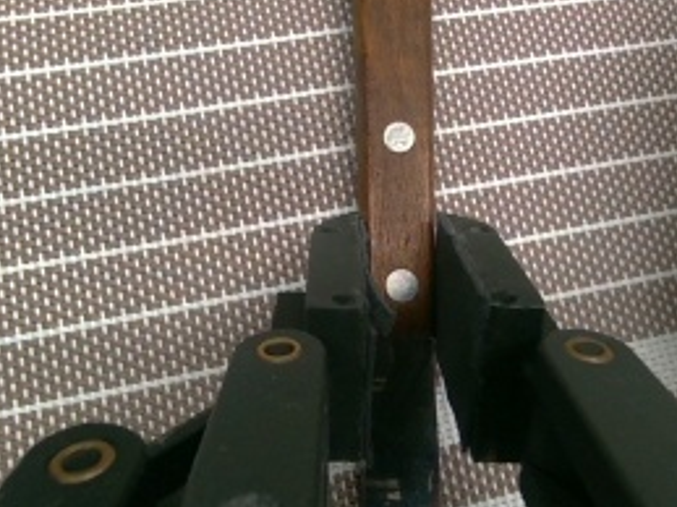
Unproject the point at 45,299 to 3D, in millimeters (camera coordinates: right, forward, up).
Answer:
(-54, 105, -8)

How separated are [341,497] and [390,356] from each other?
0.078 feet

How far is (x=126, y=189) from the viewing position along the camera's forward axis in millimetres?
110

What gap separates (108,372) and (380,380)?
0.050m

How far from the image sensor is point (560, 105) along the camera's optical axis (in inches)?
4.83

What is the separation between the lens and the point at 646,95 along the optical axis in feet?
0.410

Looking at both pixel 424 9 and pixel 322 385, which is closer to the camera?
pixel 322 385

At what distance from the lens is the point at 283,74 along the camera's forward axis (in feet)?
0.386

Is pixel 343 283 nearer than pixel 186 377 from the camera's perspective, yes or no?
Yes

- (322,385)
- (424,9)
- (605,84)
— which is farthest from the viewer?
(605,84)

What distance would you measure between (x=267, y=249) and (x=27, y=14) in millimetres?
69

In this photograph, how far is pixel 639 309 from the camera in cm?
11.6

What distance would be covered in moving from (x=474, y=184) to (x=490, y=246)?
0.033 meters

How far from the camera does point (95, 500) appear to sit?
55 mm

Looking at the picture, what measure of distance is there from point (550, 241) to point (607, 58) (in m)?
0.045

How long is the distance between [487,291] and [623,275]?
56mm

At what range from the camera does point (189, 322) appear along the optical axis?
0.107 m

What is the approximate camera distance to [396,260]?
0.097 m

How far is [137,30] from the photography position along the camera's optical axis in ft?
0.382

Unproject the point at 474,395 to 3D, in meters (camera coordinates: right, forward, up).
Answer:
(0.019, 0.079, -0.020)

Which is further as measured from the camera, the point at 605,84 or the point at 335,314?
the point at 605,84

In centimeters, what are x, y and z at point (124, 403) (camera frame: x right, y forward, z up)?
(-3.9, 10.3, -2.7)

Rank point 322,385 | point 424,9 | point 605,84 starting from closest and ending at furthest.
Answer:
point 322,385 → point 424,9 → point 605,84
